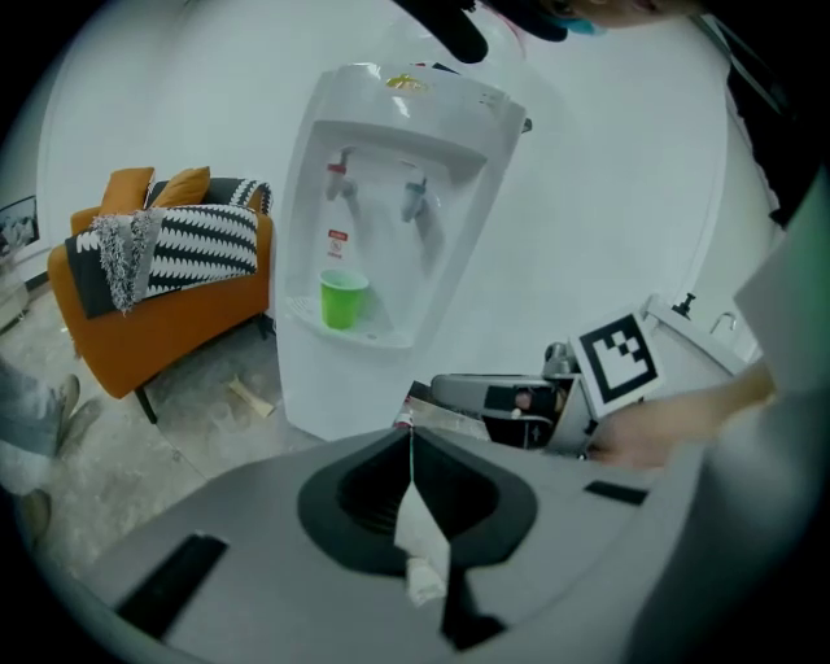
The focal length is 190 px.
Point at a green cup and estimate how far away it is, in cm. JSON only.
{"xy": [344, 301], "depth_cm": 26.0}
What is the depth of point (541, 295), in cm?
53.9
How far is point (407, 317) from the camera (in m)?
0.327
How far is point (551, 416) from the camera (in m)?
0.125
